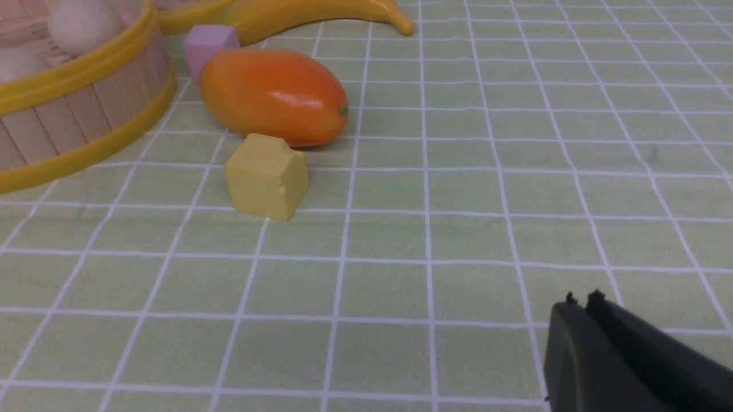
Q1. camera to the point at (23,100) distance pls
A1. Roughly 30.5 centimetres.

Q2. camera to the point at (51,48) distance pls
A2. Roughly 41.9 centimetres.

Q3. camera to the point at (383,91) distance pls
A3. Roughly 41.3 centimetres.

Q4. camera to the point at (264,225) distance pls
A4. Roughly 30.8 centimetres.

Q5. camera to the point at (276,307) distance pls
A5. Roughly 26.5 centimetres.

